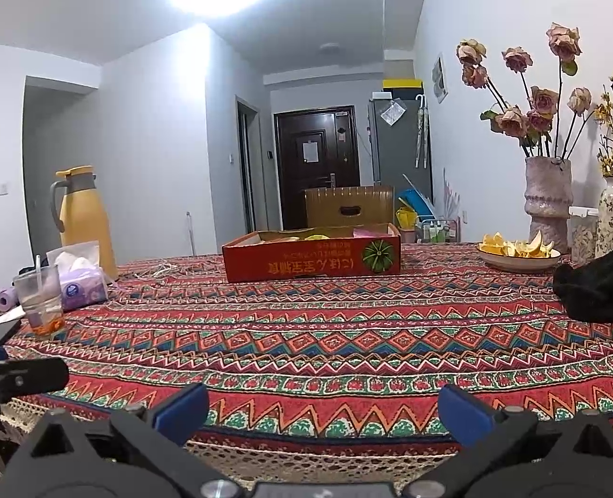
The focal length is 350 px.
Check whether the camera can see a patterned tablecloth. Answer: Yep
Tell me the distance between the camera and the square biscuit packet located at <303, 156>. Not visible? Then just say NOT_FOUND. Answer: NOT_FOUND
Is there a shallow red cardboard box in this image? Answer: Yep
